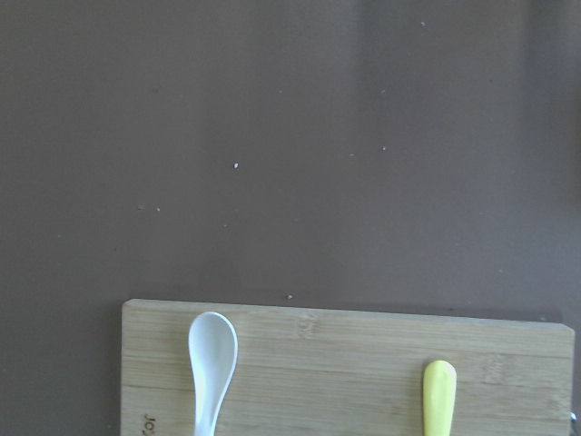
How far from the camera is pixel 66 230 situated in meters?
0.343

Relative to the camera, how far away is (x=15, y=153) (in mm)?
346

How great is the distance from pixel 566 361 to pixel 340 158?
0.700 feet

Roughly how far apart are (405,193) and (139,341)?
23.1 centimetres

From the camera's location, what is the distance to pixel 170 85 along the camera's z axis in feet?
1.086

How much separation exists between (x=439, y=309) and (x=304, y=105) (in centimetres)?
18.4

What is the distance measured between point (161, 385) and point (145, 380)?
13 mm

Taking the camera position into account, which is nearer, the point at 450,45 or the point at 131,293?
the point at 450,45

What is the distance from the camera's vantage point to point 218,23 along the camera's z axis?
32.6 centimetres

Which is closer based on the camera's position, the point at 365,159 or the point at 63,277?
the point at 365,159

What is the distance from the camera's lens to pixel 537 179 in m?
0.305

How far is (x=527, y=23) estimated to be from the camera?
30.4 centimetres

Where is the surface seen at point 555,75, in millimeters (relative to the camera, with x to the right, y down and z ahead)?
(191, -102, 302)

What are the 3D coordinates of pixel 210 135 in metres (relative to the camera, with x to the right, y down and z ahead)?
(-0.064, -0.063, 0.329)

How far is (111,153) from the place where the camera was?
13.29 inches

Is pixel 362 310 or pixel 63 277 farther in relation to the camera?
pixel 63 277

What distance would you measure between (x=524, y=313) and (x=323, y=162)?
0.186 m

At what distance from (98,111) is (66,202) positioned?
78 mm

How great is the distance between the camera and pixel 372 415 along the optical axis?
30.4cm

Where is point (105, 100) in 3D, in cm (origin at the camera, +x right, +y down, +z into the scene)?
(-14.9, -9.3, 33.7)

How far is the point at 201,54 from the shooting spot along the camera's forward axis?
328 millimetres
